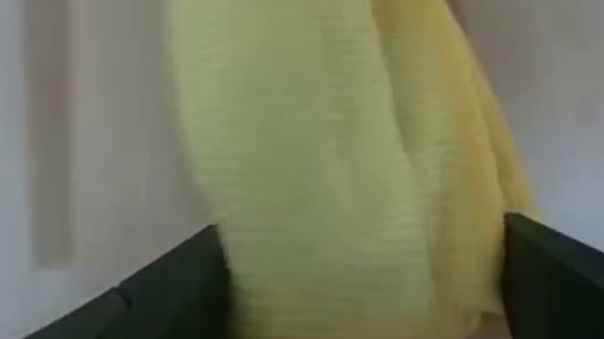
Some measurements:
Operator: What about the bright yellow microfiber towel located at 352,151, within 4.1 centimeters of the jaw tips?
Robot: yes
